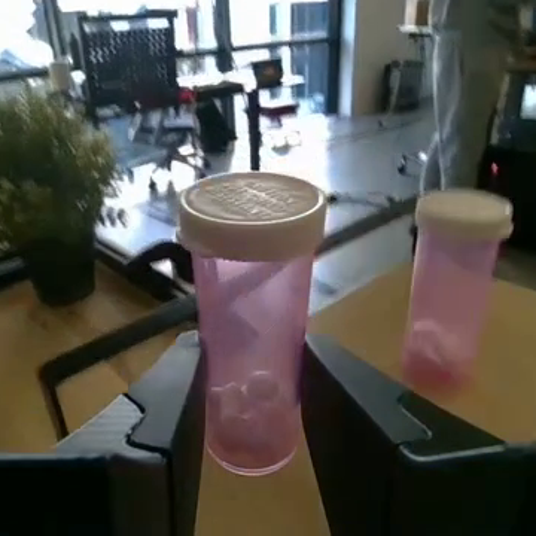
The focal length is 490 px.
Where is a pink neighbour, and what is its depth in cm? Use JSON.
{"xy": [453, 283], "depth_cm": 15.1}
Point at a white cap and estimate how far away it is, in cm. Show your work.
Pixel: (252, 215)
Endpoints: (179, 217), (325, 217)
Size in the image = 325 − 179 = 146 px
Physical size ≈ 2.4 cm
Depth = focal length × physical size / size in the image = 490 × 2.4 / 146 = 8.1 cm
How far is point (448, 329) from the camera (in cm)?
16.0
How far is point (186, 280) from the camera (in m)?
0.56
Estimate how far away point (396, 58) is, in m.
5.00
